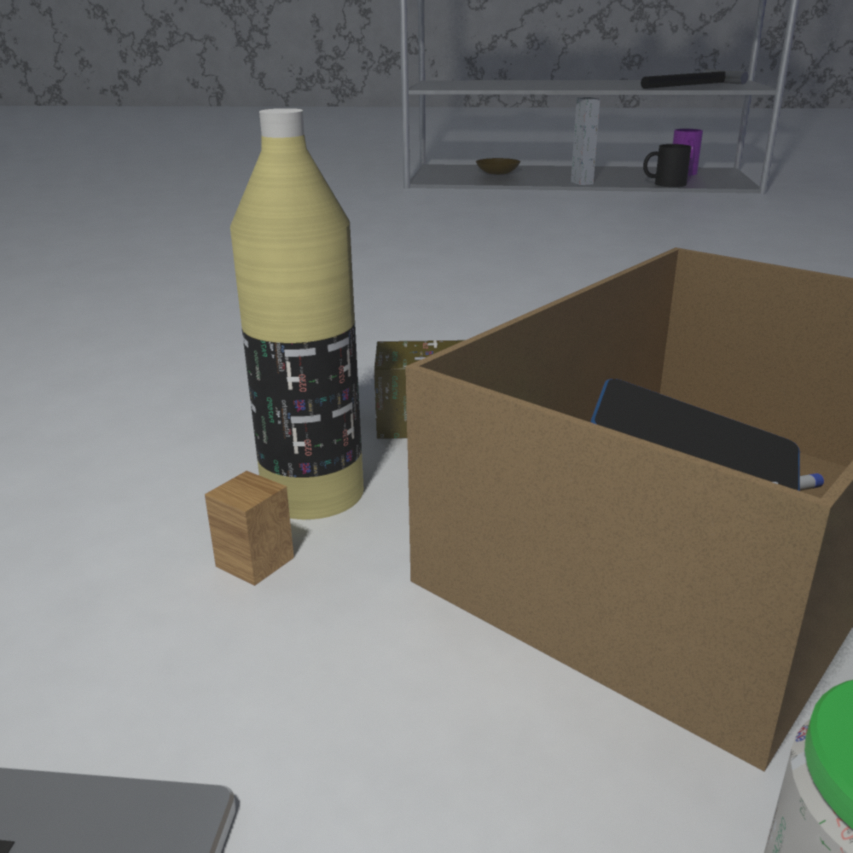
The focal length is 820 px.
please estimate depth for the phone near <697, 432>
Report lengths in mm. Digits only. -> 600
Work out how much farther the surface at <191, 79> lies from the camera than the surface at <350, 503> does. Report lengths in mm. Digits only. -> 2926
How far is it from the phone near <697, 432> over to the bottle near <298, 324>? Report lengths in mm. Digits only. -> 301
What is the distance between the camera and the bottle near <298, 324>? Report lengths in mm. Digits only. -> 602
Give the depth of the block near <250, 526> relative to the camera. Report lengths in mm. Digits only. -> 580
Which is farther from the spot the photo was taken from, the surface at <426, 477> or the surface at <717, 664>? -> surface at <426, 477>
Check whether the distance from the camera to the surface at <446, 412> exceeds 920 millimetres. Return a boolean. -> False
The surface at <365, 430> is it farther from camera than the surface at <758, 16>? Return a boolean. -> False
